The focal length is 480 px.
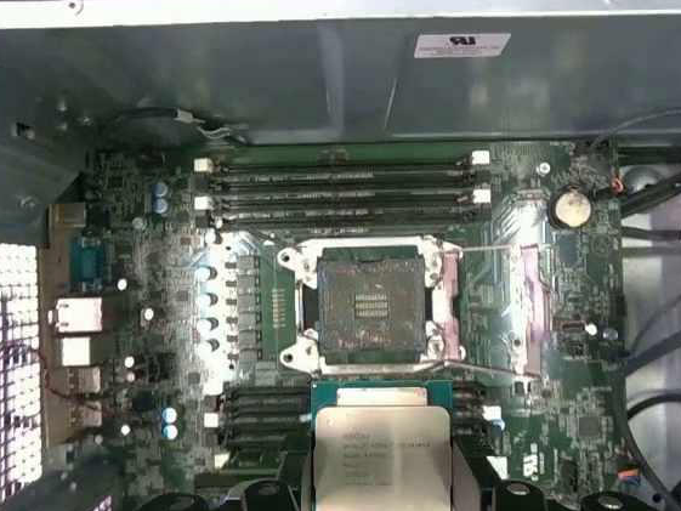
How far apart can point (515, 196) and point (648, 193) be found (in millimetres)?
83

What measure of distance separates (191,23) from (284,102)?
3.47 inches

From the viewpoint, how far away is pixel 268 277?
271 mm

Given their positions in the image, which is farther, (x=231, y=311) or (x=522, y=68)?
(x=231, y=311)

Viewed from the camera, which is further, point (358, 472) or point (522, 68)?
point (522, 68)

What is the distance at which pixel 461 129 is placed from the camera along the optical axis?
255 millimetres

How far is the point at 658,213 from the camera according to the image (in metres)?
0.283

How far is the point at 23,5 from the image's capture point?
12.5cm

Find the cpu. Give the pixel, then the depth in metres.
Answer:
(380, 471), 0.144 metres

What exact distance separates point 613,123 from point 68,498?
33.1 centimetres

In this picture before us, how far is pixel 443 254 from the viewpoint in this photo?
262 mm

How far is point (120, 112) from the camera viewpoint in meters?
0.217

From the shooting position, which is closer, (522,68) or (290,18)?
(290,18)

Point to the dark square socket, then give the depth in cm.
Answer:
(368, 305), 26.6 cm

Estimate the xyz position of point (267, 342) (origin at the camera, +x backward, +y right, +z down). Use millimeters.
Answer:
(-270, -41, 49)

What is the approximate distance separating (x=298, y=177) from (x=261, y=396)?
0.404 ft

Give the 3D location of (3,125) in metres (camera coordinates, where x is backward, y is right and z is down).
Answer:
(-0.177, -0.122, -0.047)

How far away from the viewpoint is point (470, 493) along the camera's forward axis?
0.121 meters

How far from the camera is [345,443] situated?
14.5 centimetres
